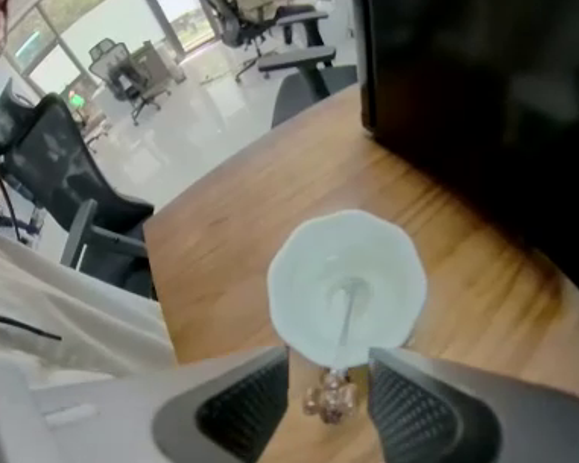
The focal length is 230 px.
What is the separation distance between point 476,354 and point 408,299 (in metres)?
0.120

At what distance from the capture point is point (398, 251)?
0.143m

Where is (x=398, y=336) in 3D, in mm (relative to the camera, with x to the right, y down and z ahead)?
(62, 62, 115)

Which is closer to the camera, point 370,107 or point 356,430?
point 356,430

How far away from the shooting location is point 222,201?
0.342 m

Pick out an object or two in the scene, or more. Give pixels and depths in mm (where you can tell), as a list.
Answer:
- spoon [345,324]
- white cup [280,280]: 161 mm

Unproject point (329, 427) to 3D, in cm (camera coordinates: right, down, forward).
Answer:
(3.0, 17.8, 16.4)

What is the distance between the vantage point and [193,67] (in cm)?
334.1

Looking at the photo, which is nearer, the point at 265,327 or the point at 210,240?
the point at 265,327

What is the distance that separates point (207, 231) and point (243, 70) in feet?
8.998

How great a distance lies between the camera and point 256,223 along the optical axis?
11.86 inches

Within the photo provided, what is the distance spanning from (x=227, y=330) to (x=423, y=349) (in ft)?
0.673

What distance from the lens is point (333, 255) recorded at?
0.561 ft

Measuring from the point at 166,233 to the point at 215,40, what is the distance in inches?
216.00

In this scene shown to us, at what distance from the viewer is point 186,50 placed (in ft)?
12.706

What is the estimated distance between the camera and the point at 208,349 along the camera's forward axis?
23.8cm

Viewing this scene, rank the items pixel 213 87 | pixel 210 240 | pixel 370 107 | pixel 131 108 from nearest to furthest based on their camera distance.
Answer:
1. pixel 370 107
2. pixel 210 240
3. pixel 213 87
4. pixel 131 108

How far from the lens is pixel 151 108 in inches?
118.98
